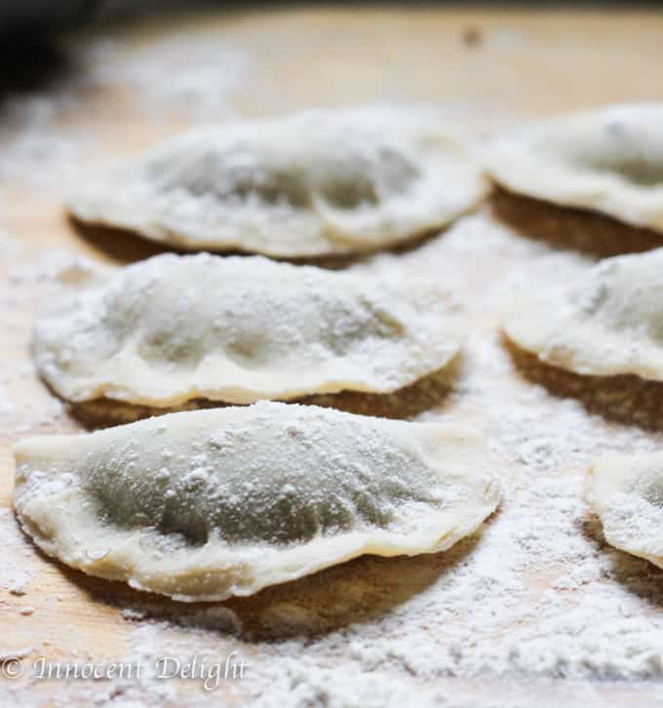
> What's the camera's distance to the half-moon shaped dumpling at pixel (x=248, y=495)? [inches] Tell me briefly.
Somewhere near 10.6 in.
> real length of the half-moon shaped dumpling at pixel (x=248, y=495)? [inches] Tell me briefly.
Maybe 3.3 in.
